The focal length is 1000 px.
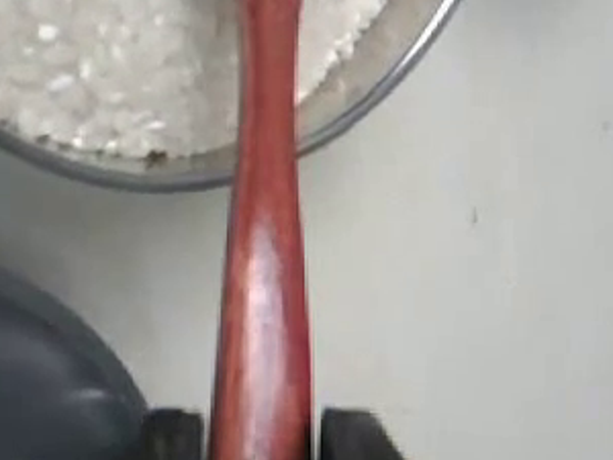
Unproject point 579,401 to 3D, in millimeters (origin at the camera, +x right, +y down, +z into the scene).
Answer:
(113, 71, 427)

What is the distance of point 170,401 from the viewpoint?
10.69 inches

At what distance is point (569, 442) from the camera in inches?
16.99

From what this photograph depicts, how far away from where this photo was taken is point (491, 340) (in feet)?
1.204

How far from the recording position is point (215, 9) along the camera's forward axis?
16.9 cm

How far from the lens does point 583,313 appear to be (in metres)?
0.405

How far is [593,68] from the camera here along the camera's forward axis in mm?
355

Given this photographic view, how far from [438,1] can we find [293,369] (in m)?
0.108

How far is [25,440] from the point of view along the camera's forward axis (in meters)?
0.234

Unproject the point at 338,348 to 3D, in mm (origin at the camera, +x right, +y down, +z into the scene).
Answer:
(10, 37, 311)

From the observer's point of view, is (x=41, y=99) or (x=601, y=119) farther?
(x=601, y=119)

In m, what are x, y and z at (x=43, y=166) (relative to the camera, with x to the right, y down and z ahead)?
(-0.040, -0.010, 0.150)

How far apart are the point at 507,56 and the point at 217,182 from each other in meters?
0.175

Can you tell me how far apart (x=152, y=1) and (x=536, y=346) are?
267 millimetres

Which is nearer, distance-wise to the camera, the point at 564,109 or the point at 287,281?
the point at 287,281

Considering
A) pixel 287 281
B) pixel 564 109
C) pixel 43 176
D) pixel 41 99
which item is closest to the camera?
pixel 287 281

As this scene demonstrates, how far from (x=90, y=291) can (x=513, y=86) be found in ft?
0.524

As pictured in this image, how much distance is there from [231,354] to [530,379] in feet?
0.994

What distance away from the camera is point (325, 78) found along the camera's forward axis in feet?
0.619

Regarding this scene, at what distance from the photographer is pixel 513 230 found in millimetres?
355

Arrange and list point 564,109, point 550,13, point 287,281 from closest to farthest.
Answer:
point 287,281 < point 550,13 < point 564,109

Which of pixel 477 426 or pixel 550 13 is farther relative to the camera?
pixel 477 426

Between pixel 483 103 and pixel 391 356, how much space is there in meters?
0.087
